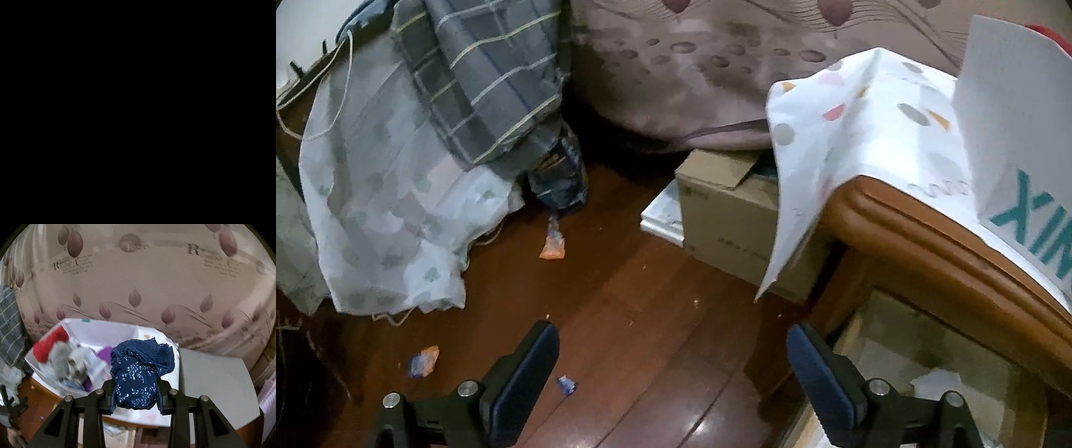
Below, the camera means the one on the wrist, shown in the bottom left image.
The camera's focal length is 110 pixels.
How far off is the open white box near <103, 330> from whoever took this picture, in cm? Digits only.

33

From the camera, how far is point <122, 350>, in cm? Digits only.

11

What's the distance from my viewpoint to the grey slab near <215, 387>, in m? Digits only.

0.29

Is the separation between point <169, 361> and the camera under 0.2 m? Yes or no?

Yes.

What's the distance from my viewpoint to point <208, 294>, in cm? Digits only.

30

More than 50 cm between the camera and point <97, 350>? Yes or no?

No.

